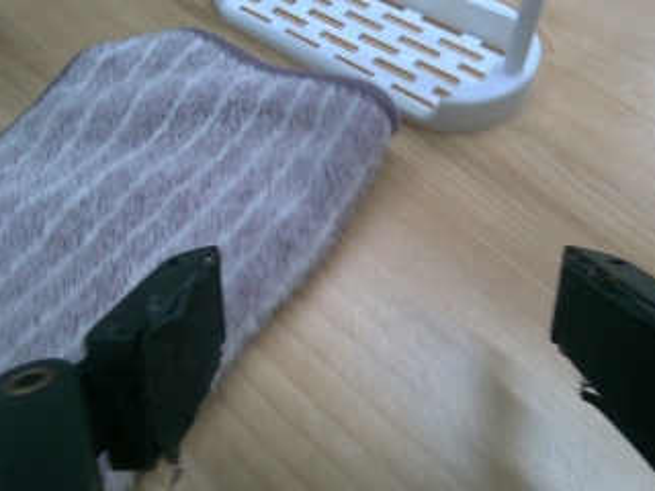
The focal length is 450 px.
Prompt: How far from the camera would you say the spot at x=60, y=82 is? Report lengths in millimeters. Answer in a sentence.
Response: Along the camera's viewing axis, the spot at x=60, y=82 is 193 mm out.

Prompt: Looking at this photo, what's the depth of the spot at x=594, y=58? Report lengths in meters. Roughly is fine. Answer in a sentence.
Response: The distance between the lens and the spot at x=594, y=58 is 0.18 m.

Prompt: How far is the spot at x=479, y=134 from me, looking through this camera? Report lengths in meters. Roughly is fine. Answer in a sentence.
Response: The distance from the camera to the spot at x=479, y=134 is 0.17 m.

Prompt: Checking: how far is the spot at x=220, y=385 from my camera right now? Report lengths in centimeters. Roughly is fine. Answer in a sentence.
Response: The spot at x=220, y=385 is at a depth of 14 cm.

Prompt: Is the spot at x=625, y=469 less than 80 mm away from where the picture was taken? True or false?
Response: false

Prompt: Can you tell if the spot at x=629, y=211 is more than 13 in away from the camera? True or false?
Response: false

